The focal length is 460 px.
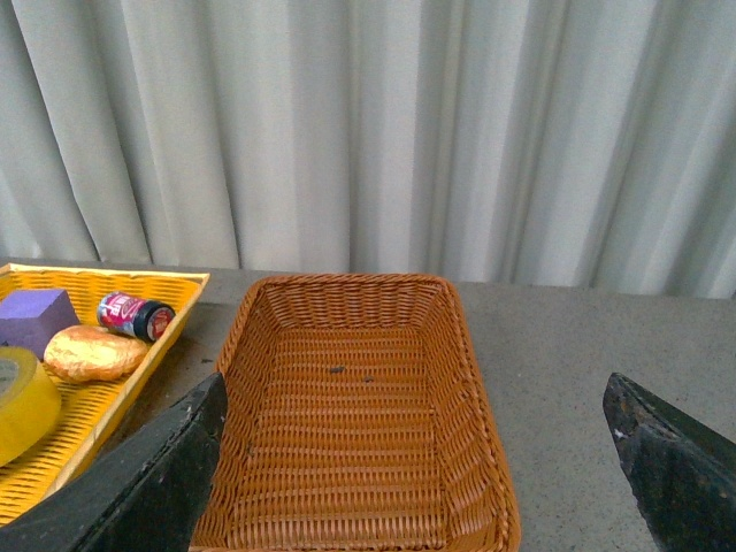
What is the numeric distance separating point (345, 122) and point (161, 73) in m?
0.23

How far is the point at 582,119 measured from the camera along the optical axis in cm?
57.8

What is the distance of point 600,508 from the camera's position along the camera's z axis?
0.37m

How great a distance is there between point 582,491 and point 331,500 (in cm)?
21.4

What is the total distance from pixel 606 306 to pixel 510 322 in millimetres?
156

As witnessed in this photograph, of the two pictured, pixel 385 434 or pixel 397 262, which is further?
pixel 397 262

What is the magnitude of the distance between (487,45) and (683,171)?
0.984ft

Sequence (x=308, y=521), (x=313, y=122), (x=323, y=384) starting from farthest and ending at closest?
(x=313, y=122), (x=323, y=384), (x=308, y=521)

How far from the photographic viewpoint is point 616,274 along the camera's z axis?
0.70 m

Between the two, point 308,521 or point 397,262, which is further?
point 397,262

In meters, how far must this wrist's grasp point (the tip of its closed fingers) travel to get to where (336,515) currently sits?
0.30

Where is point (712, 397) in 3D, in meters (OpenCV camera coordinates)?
(0.369, 0.125, 0.487)

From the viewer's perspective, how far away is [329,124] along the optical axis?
593mm

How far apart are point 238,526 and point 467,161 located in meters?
0.52

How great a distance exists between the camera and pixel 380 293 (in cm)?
56.3

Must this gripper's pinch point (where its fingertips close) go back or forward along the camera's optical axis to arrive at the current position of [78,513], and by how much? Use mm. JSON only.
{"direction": "back", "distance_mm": 36}

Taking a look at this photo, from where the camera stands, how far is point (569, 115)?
23.20 inches

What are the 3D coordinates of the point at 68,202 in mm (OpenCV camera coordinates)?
(-448, -117, 678)

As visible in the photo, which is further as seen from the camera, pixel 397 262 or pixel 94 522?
pixel 397 262

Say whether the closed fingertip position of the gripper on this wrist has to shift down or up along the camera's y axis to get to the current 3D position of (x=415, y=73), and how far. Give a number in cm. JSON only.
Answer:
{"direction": "up", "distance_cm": 27.6}

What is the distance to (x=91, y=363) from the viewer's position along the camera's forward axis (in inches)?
18.19

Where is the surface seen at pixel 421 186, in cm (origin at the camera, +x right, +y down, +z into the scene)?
(7.4, -13.2, 63.9)

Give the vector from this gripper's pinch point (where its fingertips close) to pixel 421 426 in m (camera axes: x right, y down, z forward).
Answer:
(0.042, 0.113, 0.329)

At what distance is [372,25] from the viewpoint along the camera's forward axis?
21.55 inches

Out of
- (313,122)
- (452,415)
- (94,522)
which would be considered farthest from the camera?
(313,122)

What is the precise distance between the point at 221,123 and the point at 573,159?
0.47 metres

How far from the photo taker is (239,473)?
0.38 meters
